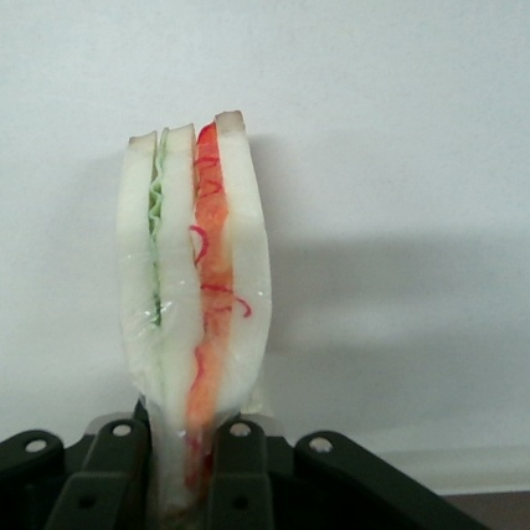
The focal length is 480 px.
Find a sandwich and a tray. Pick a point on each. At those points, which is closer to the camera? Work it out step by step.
Sandwich: at (193, 269), depth ≈ 13.4 cm
Tray: at (452, 119), depth ≈ 22.4 cm
Comparison: 13.4 < 22.4
Closer to the camera: sandwich
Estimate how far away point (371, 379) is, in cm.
24.3
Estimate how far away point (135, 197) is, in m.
0.14
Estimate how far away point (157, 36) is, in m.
0.22
